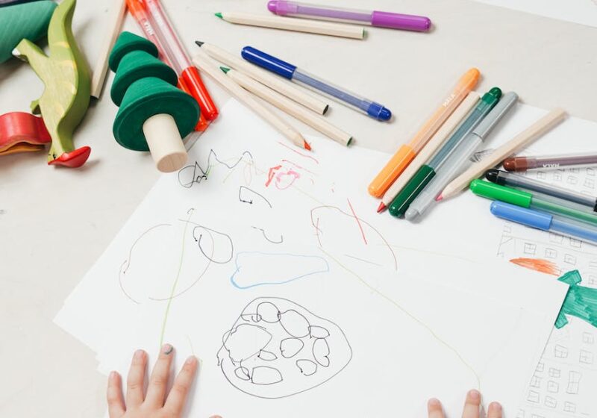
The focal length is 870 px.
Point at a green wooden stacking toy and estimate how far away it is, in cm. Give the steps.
Pixel: (149, 104)
Edge pixels: (122, 32), (174, 169)
Size in the image = √((174 - 122)² + (169 - 32)²) = 147 px
Physical size ≈ 12.3 cm
Distance = focal length × physical size / size in the image = 870 × 12.3 / 147 = 72.8 cm
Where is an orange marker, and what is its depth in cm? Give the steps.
Pixel: (422, 135)
Edge pixels: (372, 195), (477, 69)
Size in the image = √((477 - 372)² + (195 - 69)²) = 164 px
Physical size ≈ 14.0 cm
Distance = focal length × physical size / size in the image = 870 × 14.0 / 164 = 74.3 cm
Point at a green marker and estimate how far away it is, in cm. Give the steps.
Pixel: (443, 154)
Edge pixels: (391, 214), (498, 89)
Size in the image = √((498 - 391)² + (214 - 89)²) = 165 px
Physical size ≈ 13.8 cm
Distance = focal length × physical size / size in the image = 870 × 13.8 / 165 = 72.8 cm
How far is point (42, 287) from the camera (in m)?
0.720
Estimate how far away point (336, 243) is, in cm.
70.2
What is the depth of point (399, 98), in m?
0.772
